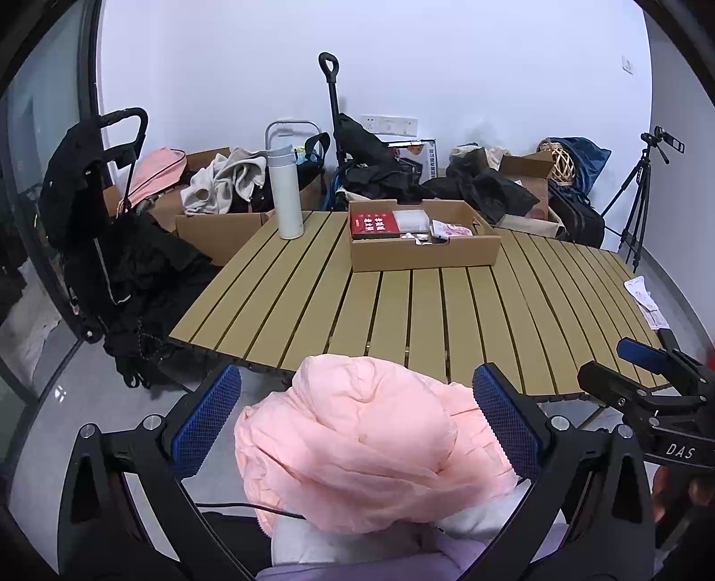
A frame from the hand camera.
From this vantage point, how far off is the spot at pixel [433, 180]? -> 941 mm.
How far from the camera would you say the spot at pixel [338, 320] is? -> 429 mm.
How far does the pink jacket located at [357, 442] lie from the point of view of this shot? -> 224 mm.
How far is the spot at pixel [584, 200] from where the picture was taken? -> 818 mm.
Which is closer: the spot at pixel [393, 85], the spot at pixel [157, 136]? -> The spot at pixel [393, 85].
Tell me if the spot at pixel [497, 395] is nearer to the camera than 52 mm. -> No.
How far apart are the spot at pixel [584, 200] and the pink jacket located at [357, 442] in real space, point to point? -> 1236 mm.
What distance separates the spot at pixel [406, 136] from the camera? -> 1060 mm.
